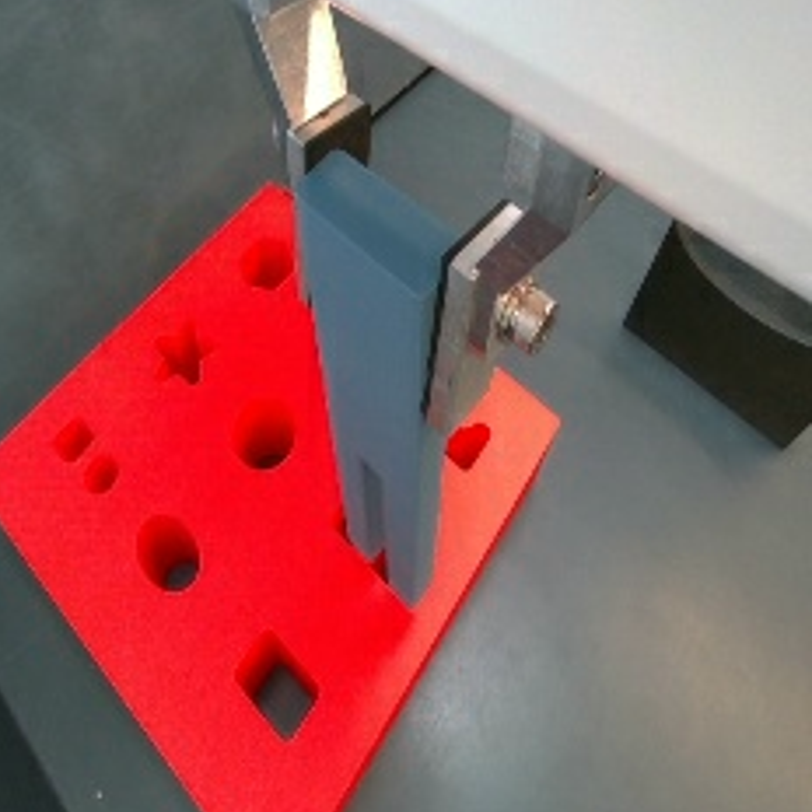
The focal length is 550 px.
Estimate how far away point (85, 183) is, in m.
0.35
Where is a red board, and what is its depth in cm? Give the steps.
Position in the image: (194, 435)
Opposite edges: (102, 347), (421, 666)
Apparent span = sqrt((421 - 102)**2 + (666 - 347)**2) = 451 px
Physical span ~ 22.4 cm
Distance = focal length * physical span / apparent span = 550 * 22.4 / 451 = 27.3 cm
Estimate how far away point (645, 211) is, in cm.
43.9
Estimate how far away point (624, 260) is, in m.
0.42
